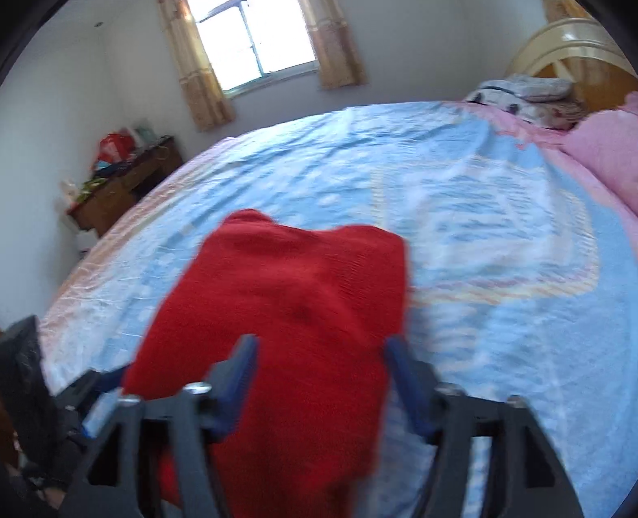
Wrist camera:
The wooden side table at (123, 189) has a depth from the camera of 1.435 m.
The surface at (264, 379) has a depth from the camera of 0.125 m.
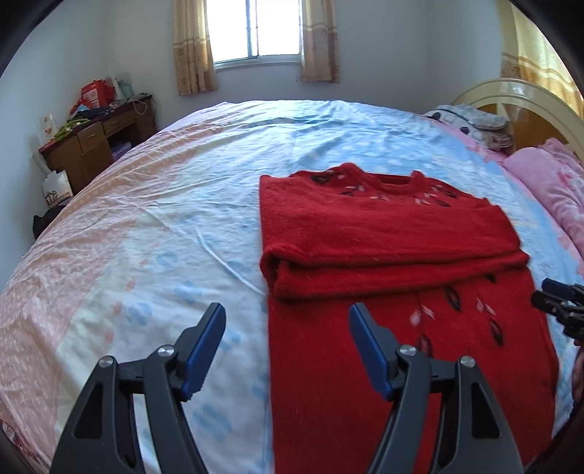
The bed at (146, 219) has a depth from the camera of 0.277 m.
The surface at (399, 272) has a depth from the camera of 0.189 m.
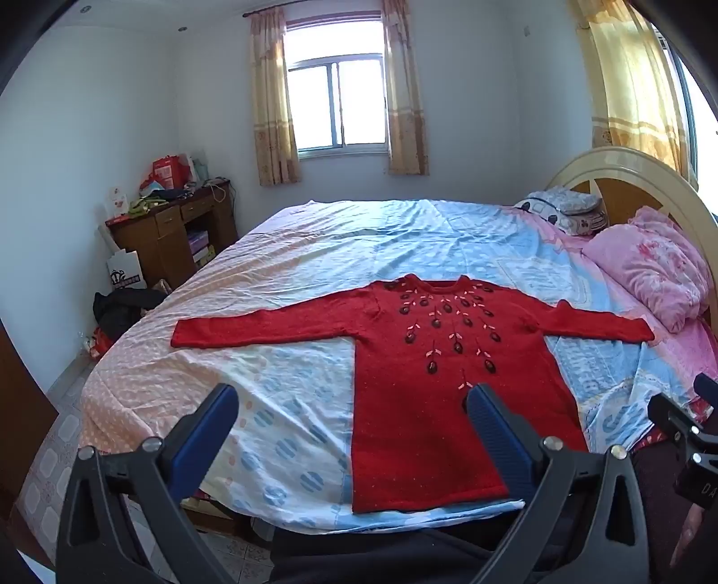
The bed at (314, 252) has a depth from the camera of 0.839 m.
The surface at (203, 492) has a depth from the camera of 0.253 m.
